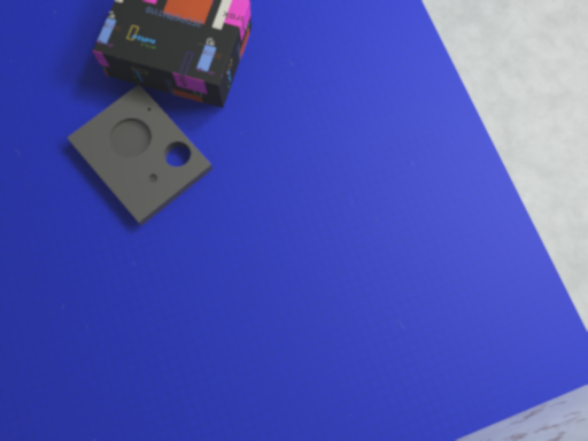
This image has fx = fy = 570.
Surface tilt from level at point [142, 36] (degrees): 0
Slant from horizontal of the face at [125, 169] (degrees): 0
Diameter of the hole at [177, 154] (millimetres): 35
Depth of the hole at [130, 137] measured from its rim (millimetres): 6
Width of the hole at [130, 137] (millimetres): 54
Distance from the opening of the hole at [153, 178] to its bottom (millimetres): 5
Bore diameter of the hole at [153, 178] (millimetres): 11
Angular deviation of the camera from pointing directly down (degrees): 15
